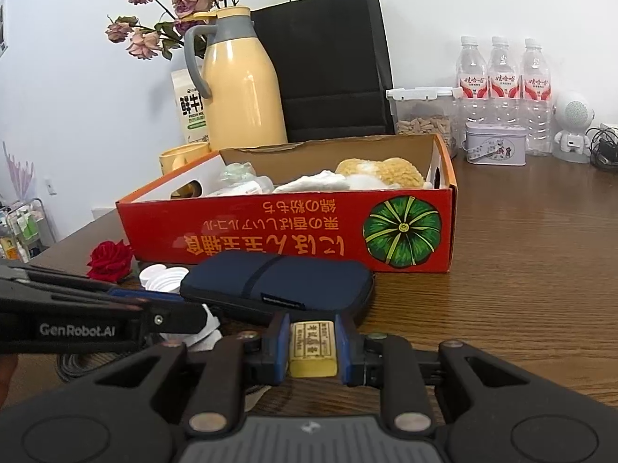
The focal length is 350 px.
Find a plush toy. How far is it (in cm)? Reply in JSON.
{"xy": [398, 171], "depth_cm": 36.3}
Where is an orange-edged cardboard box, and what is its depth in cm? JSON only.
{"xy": [393, 230], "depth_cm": 25.4}
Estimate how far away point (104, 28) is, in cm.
85.0
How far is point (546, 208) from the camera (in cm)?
34.0
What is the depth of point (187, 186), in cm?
43.6
